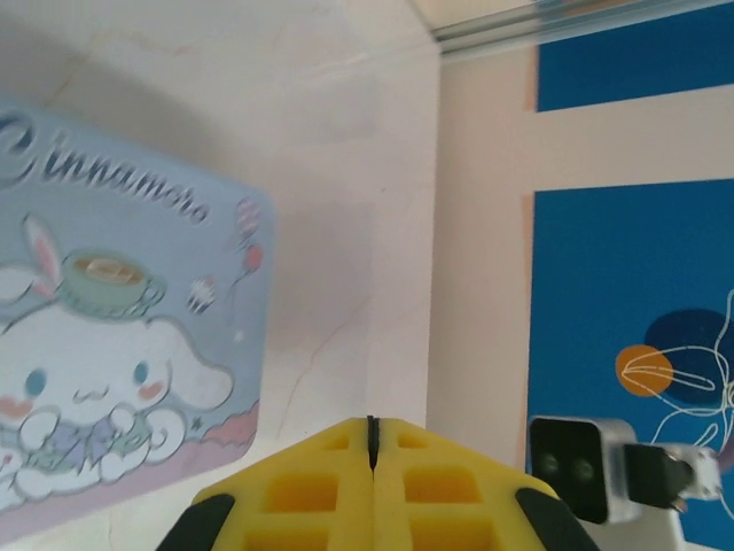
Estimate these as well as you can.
measured depth of the blue-panelled wall at (631, 230) (cm) = 56.0
nearest pick (the surface at (225, 204), the surface at (549, 23)) = surface at (225, 204)
the surface at (588, 300) range from camera (cm) = 57.9
larger camera distance the surface at (48, 336) or the surface at (426, 417) = surface at (426, 417)
sensor-to-surface at (405, 68) distance (cm) = 54.5
depth of the surface at (397, 372) (cm) = 53.7
